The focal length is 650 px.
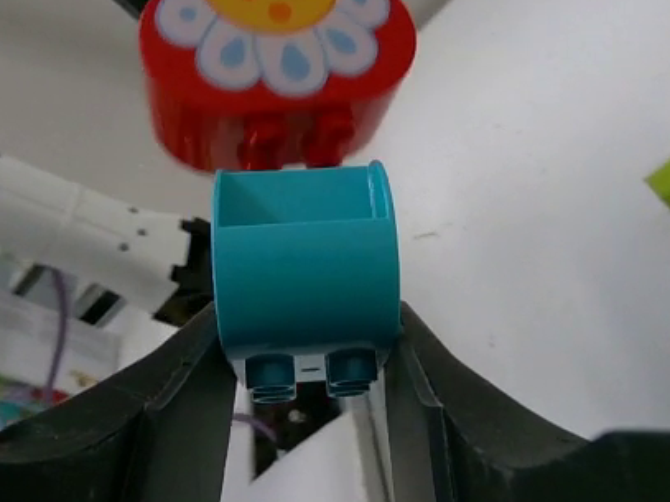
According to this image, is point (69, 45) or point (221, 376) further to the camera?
point (69, 45)

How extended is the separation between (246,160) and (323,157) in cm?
1.8

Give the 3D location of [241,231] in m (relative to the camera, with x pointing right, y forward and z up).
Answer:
(-0.016, 0.113, 0.003)

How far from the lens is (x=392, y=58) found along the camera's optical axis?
0.483ft

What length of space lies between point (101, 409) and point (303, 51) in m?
0.090

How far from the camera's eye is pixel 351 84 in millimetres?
142

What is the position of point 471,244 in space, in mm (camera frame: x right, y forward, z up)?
(104, 493, 5)

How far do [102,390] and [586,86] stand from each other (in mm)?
464

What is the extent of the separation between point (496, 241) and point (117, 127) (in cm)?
47.8

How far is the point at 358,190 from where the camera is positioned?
121mm

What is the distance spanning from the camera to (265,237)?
0.369 ft

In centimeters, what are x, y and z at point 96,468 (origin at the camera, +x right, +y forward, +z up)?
(-2.3, 6.1, -2.1)

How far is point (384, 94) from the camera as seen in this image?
0.476 feet

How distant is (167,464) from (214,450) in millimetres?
32

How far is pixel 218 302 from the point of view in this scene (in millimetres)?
113

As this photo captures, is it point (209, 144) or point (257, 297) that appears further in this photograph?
point (209, 144)

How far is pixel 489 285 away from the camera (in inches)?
18.17

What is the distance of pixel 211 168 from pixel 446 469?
110 mm

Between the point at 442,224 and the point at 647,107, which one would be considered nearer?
the point at 647,107

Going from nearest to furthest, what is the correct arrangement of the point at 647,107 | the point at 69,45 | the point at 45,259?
the point at 647,107, the point at 45,259, the point at 69,45

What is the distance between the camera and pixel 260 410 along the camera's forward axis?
58.4 cm

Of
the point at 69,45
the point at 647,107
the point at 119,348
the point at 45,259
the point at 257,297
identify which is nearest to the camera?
the point at 257,297

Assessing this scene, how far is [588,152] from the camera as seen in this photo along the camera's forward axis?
0.447 meters
